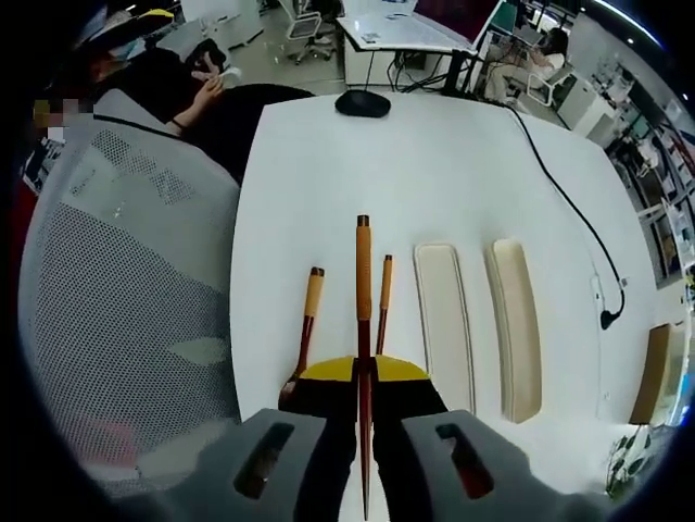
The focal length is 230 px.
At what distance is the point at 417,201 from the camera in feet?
0.960

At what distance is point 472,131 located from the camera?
1.170 feet

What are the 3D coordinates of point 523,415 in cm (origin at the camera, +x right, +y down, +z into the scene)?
(19.9, 19.4, 17.0)

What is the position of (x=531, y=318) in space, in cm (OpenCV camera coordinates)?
(21.6, 7.9, 22.0)

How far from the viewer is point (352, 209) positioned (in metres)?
0.287

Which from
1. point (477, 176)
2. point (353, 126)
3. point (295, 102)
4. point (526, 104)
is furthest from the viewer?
point (526, 104)

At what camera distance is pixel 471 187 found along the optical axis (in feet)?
0.999

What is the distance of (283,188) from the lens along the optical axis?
299 millimetres

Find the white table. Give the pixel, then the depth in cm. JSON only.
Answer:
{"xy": [434, 185], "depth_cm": 30.3}

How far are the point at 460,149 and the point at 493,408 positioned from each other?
390mm

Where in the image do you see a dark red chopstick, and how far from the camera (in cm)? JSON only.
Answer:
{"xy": [362, 285], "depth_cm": 13.1}

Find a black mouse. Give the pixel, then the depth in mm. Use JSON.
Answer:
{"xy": [363, 102], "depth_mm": 340}

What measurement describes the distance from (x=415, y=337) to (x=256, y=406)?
19.7 centimetres

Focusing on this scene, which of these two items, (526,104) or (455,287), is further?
(526,104)

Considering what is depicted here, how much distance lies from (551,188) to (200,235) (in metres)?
0.593

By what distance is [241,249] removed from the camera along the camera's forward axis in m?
0.266

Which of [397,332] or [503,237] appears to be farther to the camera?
[503,237]

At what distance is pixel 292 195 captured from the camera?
0.295 metres

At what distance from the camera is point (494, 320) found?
237mm

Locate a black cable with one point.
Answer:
[565, 196]

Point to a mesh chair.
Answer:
(119,284)

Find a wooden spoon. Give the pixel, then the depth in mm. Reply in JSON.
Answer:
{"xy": [305, 326], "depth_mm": 230}

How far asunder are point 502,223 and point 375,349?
0.806 ft
